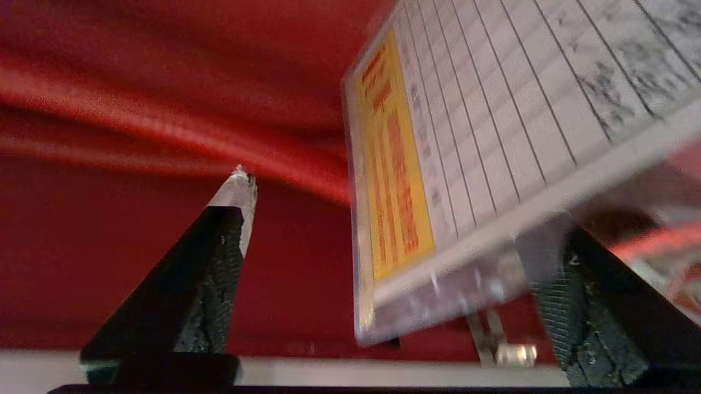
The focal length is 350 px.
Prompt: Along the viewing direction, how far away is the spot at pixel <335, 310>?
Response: About 24.7 cm from the camera.

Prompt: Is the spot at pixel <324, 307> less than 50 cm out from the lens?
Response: Yes.

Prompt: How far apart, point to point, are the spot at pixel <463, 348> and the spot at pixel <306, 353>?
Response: roughly 13.7 cm

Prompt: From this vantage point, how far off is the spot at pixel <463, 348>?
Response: I'd estimate 29.0 cm.

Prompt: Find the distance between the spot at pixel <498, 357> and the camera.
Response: The camera is 30.0 cm from the spot at pixel <498, 357>.

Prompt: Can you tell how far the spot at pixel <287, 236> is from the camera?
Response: Roughly 25.6 cm.

